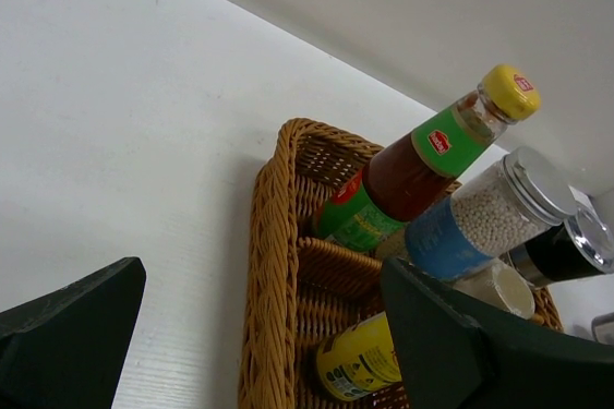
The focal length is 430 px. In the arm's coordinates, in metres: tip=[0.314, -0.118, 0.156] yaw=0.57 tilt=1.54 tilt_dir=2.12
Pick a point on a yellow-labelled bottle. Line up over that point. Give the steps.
Yellow-labelled bottle: at (354, 361)
Spot straight below the gripper: (144, 376)
Error right in the image ≈ 0.107 m
Error up in the image ≈ 0.008 m
Image right, in the arm's axes = (cos(yaw), sin(yaw)) = (cos(0.57), sin(0.57)) = (0.842, 0.540)
Image up, in the arm's axes = (-sin(yaw), cos(yaw)) = (-0.540, 0.842)
Move = error right × image right + error up × image up = 0.107 × (0.842, 0.540) + 0.008 × (-0.540, 0.842) = (0.086, 0.065) m
New position = tip + move = (0.314, -0.118) + (0.086, 0.065) = (0.400, -0.053) m
Distance to move = √(0.086² + 0.065²) = 0.108 m
Lined up before moving (within 0.02 m)? 0.108 ≥ 0.02, so no
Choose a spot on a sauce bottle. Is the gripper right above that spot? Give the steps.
Sauce bottle: at (410, 172)
Spot straight below the gripper: (144, 376)
Error right in the image ≈ 0.113 m
Error up in the image ≈ 0.110 m
Image right, in the arm's axes = (cos(yaw), sin(yaw)) = (cos(0.57), sin(0.57)) = (0.842, 0.540)
Image up, in the arm's axes = (-sin(yaw), cos(yaw)) = (-0.540, 0.842)
Move = error right × image right + error up × image up = 0.113 × (0.842, 0.540) + 0.110 × (-0.540, 0.842) = (0.036, 0.154) m
New position = tip + move = (0.314, -0.118) + (0.036, 0.154) = (0.350, 0.036) m
Distance to move = √(0.036² + 0.154²) = 0.158 m
Lined up (within 0.02 m)? 0.158 ≥ 0.02, so no
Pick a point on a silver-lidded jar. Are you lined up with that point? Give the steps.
Silver-lidded jar: at (578, 249)
Spot straight below the gripper: (144, 376)
Error right in the image ≈ 0.264 m
Error up in the image ≈ 0.093 m
Image right, in the arm's axes = (cos(yaw), sin(yaw)) = (cos(0.57), sin(0.57)) = (0.842, 0.540)
Image up, in the arm's axes = (-sin(yaw), cos(yaw)) = (-0.540, 0.842)
Move = error right × image right + error up × image up = 0.264 × (0.842, 0.540) + 0.093 × (-0.540, 0.842) = (0.172, 0.221) m
New position = tip + move = (0.314, -0.118) + (0.172, 0.221) = (0.486, 0.103) m
Distance to move = √(0.172² + 0.221²) = 0.280 m
Lined up (within 0.02 m)? 0.280 ≥ 0.02, so no
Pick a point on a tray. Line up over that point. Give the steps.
Tray: at (311, 287)
Spot straight below the gripper: (144, 376)
Error right in the image ≈ 0.111 m
Error up in the image ≈ 0.080 m
Image right, in the arm's axes = (cos(yaw), sin(yaw)) = (cos(0.57), sin(0.57)) = (0.842, 0.540)
Image up, in the arm's axes = (-sin(yaw), cos(yaw)) = (-0.540, 0.842)
Move = error right × image right + error up × image up = 0.111 × (0.842, 0.540) + 0.080 × (-0.540, 0.842) = (0.050, 0.127) m
New position = tip + move = (0.314, -0.118) + (0.050, 0.127) = (0.364, 0.009) m
Distance to move = √(0.050² + 0.127²) = 0.136 m
Lined up before moving (within 0.02 m)? 0.136 ≥ 0.02, so no
